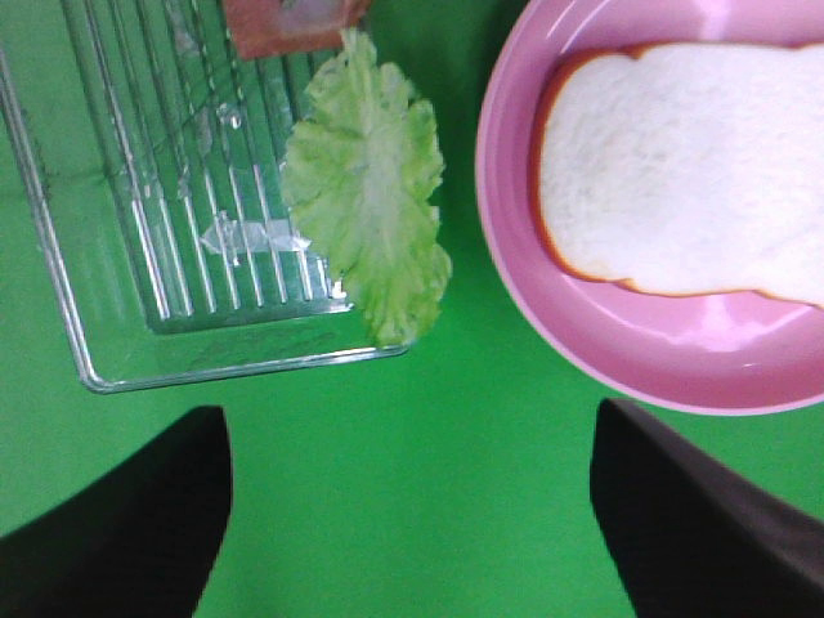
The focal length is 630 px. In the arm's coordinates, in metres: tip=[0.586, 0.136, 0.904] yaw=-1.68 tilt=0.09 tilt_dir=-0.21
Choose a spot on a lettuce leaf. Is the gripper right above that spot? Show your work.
Lettuce leaf: at (365, 161)
Going straight down, the gripper lands at: (401, 288)
Error right in the picture ≈ -0.015 m
Error up in the picture ≈ 0.041 m
Picture right, in the arm's axes = (cos(yaw), sin(yaw)) = (cos(-1.68), sin(-1.68)) = (-0.109, -0.994)
Picture up, in the arm's axes = (-sin(yaw), cos(yaw)) = (0.994, -0.109)
Move = error right * picture right + error up * picture up = -0.015 * (-0.109, -0.994) + 0.041 * (0.994, -0.109) = (0.042, 0.010) m
Goal = tip + move = (0.586, 0.136) + (0.042, 0.010) = (0.628, 0.146) m
Length of the move = sqrt(0.042^2 + 0.010^2) = 0.043 m
Lined up (within 0.02 m)? 0.043 >= 0.02, so no
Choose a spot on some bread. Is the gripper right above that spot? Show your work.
Bread: at (679, 151)
Going straight down, the gripper lands at: (401, 288)
Error right in the picture ≈ 0.107 m
Error up in the picture ≈ 0.047 m
Picture right, in the arm's axes = (cos(yaw), sin(yaw)) = (cos(-1.68), sin(-1.68)) = (-0.109, -0.994)
Picture up, in the arm's axes = (-sin(yaw), cos(yaw)) = (0.994, -0.109)
Move = error right * picture right + error up * picture up = 0.107 * (-0.109, -0.994) + 0.047 * (0.994, -0.109) = (0.035, -0.111) m
Goal = tip + move = (0.586, 0.136) + (0.035, -0.111) = (0.621, 0.025) m
Length of the move = sqrt(0.035^2 + (-0.111)^2) = 0.116 m
Lined up (within 0.02 m)? 0.116 >= 0.02, so no
